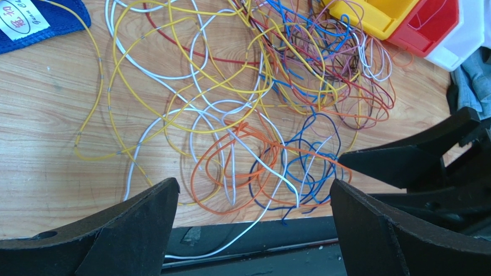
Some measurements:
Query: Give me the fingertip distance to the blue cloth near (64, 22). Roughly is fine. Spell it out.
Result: Eighteen centimetres.
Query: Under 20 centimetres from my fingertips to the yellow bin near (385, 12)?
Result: No.
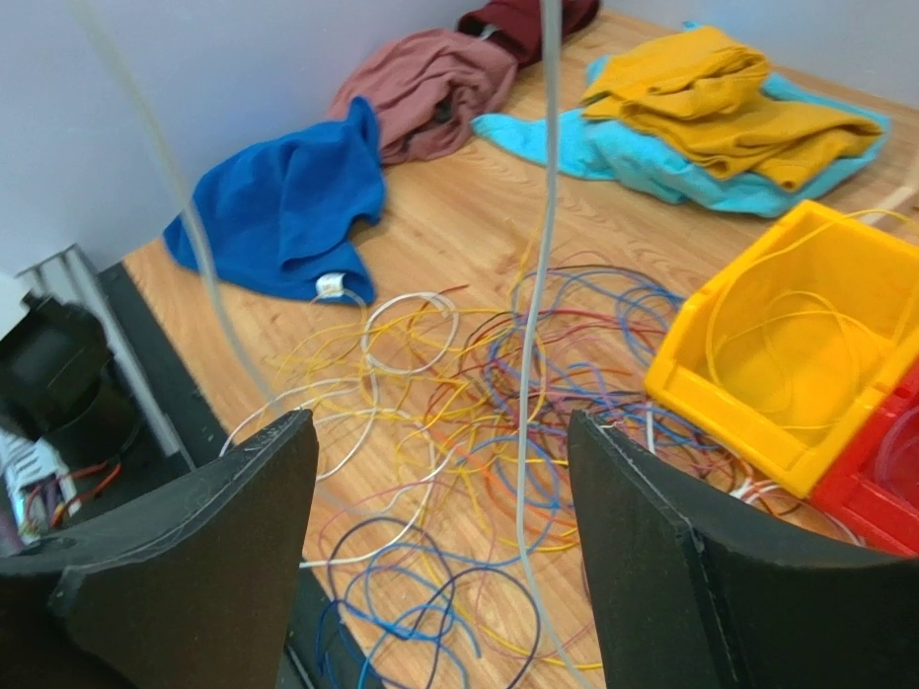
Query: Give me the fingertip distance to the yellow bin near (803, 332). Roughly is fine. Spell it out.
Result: Forty-three centimetres.
